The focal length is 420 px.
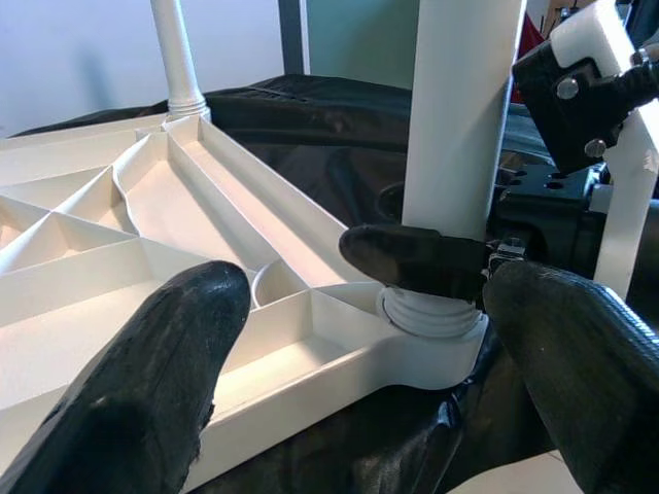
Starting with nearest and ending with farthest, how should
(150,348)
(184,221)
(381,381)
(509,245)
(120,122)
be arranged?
1. (150,348)
2. (509,245)
3. (381,381)
4. (184,221)
5. (120,122)

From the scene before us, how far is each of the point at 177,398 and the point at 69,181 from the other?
35.2 cm

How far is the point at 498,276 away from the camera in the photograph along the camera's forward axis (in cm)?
9.6

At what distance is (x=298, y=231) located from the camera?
0.31 metres

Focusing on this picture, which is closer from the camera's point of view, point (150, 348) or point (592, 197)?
point (150, 348)

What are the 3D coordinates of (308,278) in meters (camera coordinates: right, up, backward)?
(-0.017, -0.021, -0.264)

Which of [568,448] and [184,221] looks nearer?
[568,448]

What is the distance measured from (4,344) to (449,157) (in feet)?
0.77

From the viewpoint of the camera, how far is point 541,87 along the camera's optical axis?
0.14m

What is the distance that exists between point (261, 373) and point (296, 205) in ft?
0.47

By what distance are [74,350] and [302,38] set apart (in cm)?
84.4

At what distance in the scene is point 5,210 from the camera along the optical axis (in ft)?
1.02

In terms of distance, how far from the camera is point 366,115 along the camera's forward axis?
1.791 ft

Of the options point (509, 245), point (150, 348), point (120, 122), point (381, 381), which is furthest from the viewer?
point (120, 122)

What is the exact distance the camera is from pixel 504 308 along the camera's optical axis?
9.3 cm

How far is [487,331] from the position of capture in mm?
231

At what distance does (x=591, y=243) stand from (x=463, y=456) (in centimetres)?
10.5

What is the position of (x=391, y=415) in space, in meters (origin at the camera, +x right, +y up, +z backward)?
(0.026, -0.078, -0.191)

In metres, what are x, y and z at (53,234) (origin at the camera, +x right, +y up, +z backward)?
(-0.187, 0.007, -0.278)

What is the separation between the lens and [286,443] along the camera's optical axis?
0.18 m

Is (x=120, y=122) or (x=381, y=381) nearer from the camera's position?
(x=381, y=381)

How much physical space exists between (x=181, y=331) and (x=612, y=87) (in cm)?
13.7

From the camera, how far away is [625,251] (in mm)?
140
